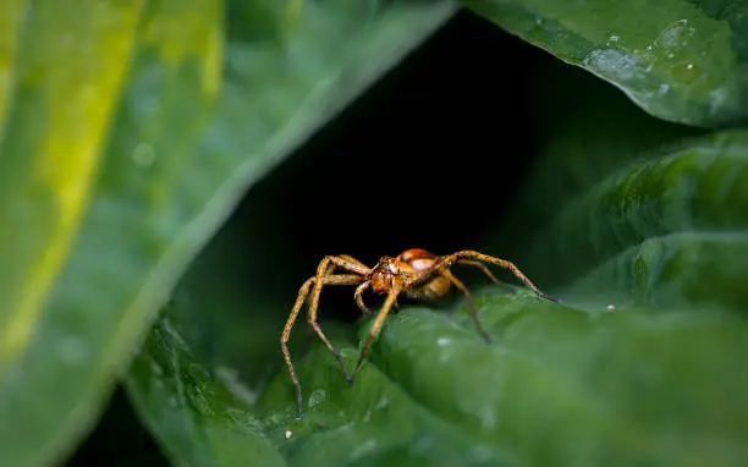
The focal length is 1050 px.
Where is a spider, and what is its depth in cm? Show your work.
Pixel: (389, 283)
Edges: (286, 324), (511, 263)
Size in pixels = √((511 − 286)² + (324 − 263)²) = 233 px
Real size ≈ 3.2 cm
Distance = focal length × real size ÷ size in pixels = 1050 × 3.2 ÷ 233 = 14.4 cm
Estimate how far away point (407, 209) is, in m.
0.156
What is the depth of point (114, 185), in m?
0.093
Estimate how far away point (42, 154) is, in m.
0.094
